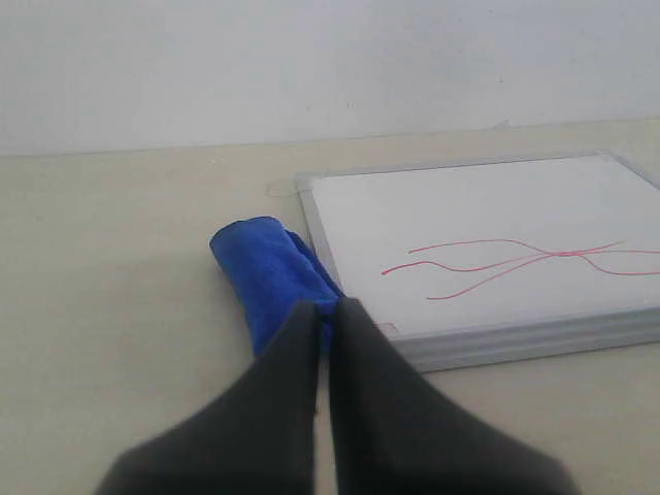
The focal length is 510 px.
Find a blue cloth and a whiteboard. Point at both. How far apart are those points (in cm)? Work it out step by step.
Blue cloth: pixel (271, 277), depth ≈ 37.6 cm
Whiteboard: pixel (484, 222), depth ≈ 51.1 cm
Gap in the image plane ≈ 20.3 cm
Depth gap = 51.1 - 37.6 = 13.5 cm
Total distance = sqrt(gap in the image plane^2 + depth gap^2) = sqrt(20.3^2 + 13.5^2) = 24.4 cm
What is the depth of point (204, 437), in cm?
6.0
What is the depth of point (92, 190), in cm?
57.9
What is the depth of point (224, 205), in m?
0.548
